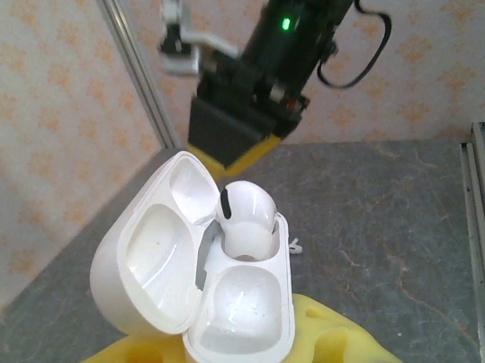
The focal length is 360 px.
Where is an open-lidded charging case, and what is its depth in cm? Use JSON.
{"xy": [236, 323], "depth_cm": 6.8}
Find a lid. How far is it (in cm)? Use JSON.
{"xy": [154, 296], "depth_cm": 6.1}
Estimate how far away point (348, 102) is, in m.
0.75
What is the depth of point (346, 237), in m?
0.53
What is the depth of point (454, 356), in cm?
36.2
